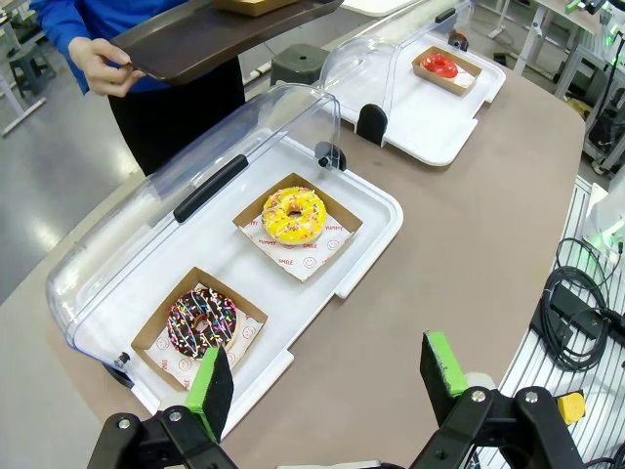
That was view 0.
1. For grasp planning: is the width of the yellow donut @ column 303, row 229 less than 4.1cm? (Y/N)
N
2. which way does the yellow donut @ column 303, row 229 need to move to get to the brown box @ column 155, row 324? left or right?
left
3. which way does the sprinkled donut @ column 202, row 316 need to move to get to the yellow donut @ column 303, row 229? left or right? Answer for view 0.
right
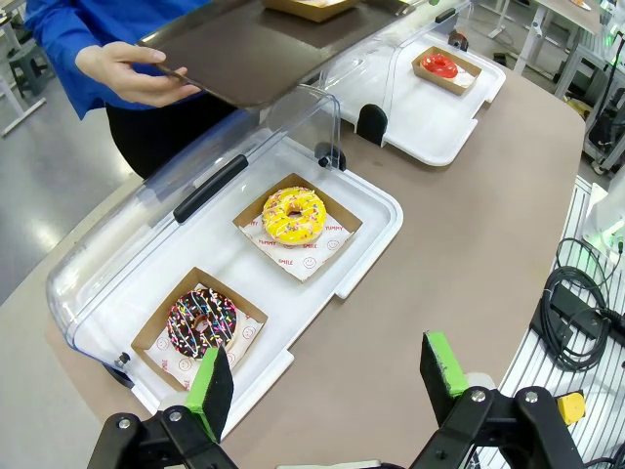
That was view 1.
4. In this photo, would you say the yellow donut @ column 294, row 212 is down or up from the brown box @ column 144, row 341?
up
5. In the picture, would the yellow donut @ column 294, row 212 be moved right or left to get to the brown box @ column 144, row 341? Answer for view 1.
left
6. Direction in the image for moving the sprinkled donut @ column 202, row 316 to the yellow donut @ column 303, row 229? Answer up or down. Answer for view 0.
up
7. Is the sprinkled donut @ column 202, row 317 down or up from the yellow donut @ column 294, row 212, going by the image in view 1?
down
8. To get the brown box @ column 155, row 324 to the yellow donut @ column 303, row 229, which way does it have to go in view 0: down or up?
up
